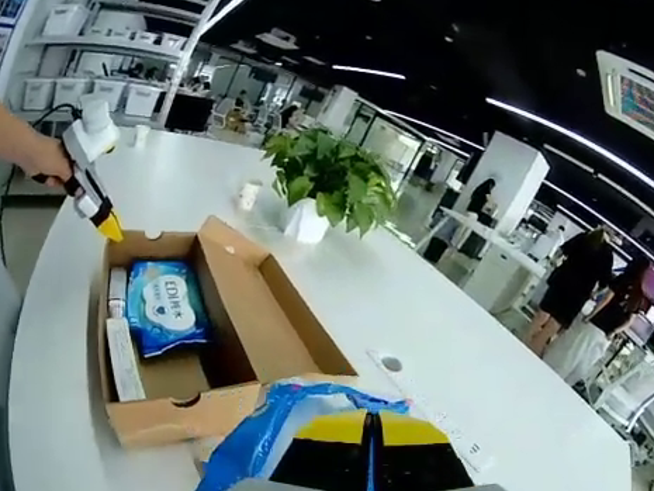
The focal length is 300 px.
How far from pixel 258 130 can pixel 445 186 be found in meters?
4.106

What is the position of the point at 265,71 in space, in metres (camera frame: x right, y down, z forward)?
(-1.481, -3.836, 5.664)

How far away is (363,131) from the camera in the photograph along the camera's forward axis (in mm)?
5934

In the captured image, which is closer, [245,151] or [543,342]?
[245,151]

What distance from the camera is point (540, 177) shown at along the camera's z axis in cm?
480.1

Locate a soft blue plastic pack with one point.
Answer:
[279,426]

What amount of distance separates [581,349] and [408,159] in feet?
16.321

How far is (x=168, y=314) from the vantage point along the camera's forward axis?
358 millimetres

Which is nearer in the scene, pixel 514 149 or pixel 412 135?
pixel 514 149

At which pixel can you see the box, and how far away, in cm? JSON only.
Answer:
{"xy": [227, 317], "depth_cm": 32.4}

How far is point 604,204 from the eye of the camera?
4166mm

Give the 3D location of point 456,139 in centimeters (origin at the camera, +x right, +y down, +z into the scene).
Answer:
(270.7, -234.9, 571.9)

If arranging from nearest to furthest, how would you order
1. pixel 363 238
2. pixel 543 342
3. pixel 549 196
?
pixel 363 238 < pixel 543 342 < pixel 549 196

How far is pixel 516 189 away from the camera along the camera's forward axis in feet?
15.372

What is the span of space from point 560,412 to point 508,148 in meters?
5.744

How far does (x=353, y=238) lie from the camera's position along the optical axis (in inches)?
39.80

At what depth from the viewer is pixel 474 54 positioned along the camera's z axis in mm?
2812

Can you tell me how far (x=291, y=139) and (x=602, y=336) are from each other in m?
2.703

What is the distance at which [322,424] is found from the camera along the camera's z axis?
0.089 metres
